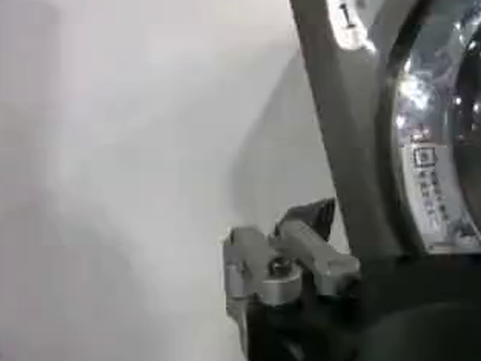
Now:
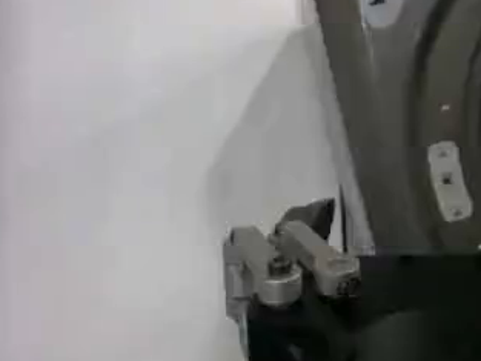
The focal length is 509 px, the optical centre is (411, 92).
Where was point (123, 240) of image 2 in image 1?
[155, 229]
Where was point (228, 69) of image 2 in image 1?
[246, 73]
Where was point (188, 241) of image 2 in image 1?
[212, 231]
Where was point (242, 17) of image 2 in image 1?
[258, 25]
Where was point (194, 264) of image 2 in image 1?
[218, 252]
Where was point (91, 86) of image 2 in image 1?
[124, 91]
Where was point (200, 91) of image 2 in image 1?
[221, 94]
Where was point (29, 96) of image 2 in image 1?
[72, 100]
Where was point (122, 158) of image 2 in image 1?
[153, 156]
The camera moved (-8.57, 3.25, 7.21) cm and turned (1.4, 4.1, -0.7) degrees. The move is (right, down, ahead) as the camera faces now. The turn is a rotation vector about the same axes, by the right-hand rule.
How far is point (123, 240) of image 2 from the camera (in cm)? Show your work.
Match in image 1: (155, 229)
Lens distortion: small
Without the rotation = (155, 229) rotated by (-1.4, -4.1, 0.7) degrees = (104, 245)
Disparity in x = 104 - 123 = -19 px
Pixels from centre = 104 - 411 = -307 px
Depth = (focal length * move right - pixels from centre * move ahead) / disparity = (509 * (-8.57) - (-307) * 7.21) / (-19) = (-4362.13 - (-2213.47)) / (-19) = -2148.66 / (-19) = 113.1 cm
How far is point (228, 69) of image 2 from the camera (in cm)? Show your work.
Match in image 1: (246, 73)
Lens distortion: small
Without the rotation = (246, 73) rotated by (-1.4, -4.1, 0.7) degrees = (205, 83)
Disparity in x = 205 - 228 = -23 px
Pixels from centre = 205 - 411 = -206 px
Depth = (focal length * move right - pixels from centre * move ahead) / disparity = (509 * (-8.57) - (-206) * 7.21) / (-23) = (-4362.13 - (-1485.26)) / (-23) = -2876.87 / (-23) = 125.1 cm
